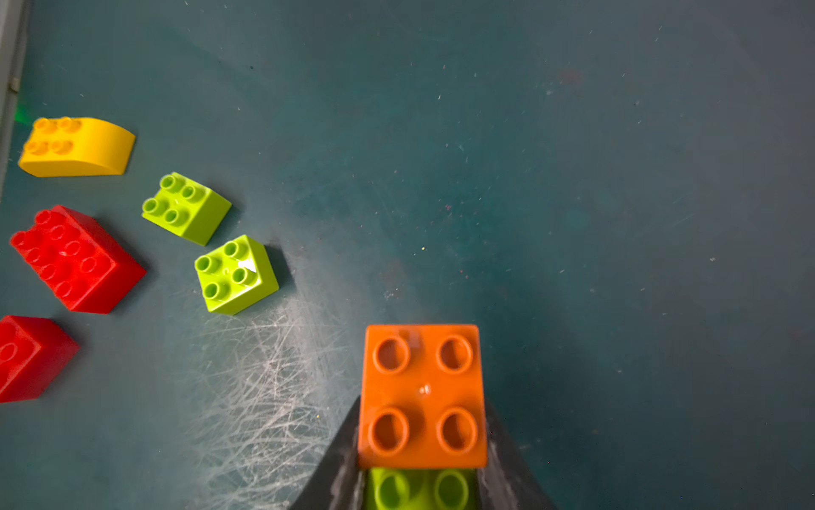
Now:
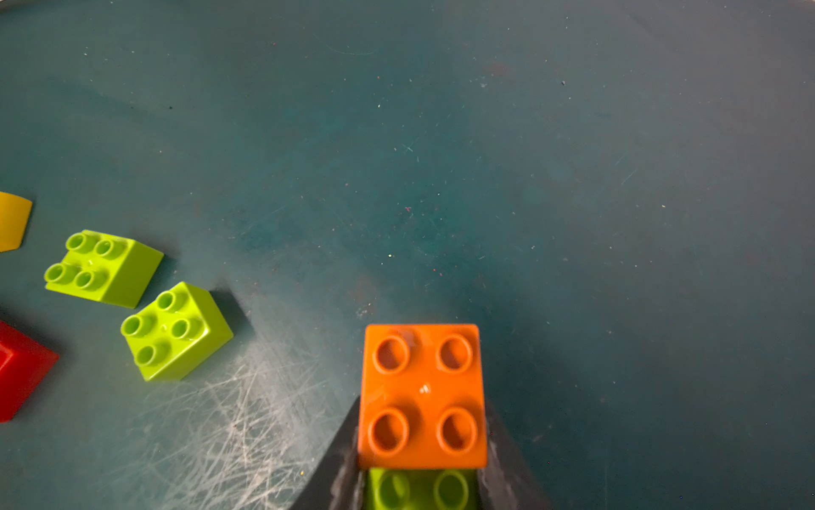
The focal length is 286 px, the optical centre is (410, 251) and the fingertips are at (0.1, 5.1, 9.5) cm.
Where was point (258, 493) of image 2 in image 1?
[281, 422]
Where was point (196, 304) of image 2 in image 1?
[253, 257]
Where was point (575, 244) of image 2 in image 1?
[606, 277]
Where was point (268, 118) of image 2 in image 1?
[334, 93]
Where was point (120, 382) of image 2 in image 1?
[188, 305]
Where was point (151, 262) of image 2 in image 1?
[221, 209]
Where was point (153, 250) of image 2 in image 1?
[224, 200]
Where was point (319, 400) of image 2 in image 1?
[340, 361]
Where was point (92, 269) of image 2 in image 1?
[177, 208]
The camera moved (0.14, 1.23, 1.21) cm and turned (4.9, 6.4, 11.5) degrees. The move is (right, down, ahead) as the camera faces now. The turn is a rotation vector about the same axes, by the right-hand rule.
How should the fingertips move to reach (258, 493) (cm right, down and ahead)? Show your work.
Same point in image 1: (281, 422)
Lens distortion: small, but non-square pixels can throw off triangulation
Depth by eye ≈ 13.2 cm
Right of the camera ≈ -7.0 cm
Down from the camera ≈ 10.4 cm
Offset = (right, down, depth) - fingertips = (-7.0, 10.4, 13.2) - (0.1, 5.1, 9.5) = (-7.1, 5.3, 3.7) cm
Between the fingers? no
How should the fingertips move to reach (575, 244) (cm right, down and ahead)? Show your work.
Same point in image 1: (606, 277)
Lens distortion: small, but non-square pixels can throw off triangulation
Depth by eye ≈ 17.6 cm
Right of the camera = (x - centre x) · depth / focal length = (575 - 410) · 17.6 / 286 = 10.2 cm
Down from the camera = (y - centre y) · depth / focal length = (244 - 251) · 17.6 / 286 = -0.4 cm
Offset = (right, down, depth) - fingertips = (10.2, -0.4, 17.6) - (0.1, 5.1, 9.5) = (10.1, -5.5, 8.1) cm
Between the fingers? no
